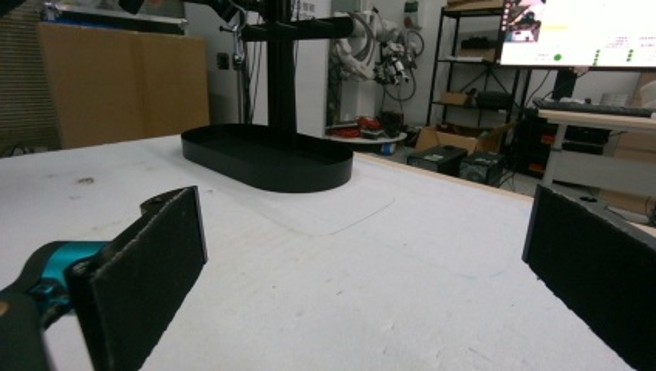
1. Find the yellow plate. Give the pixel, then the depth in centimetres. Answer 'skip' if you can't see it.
skip
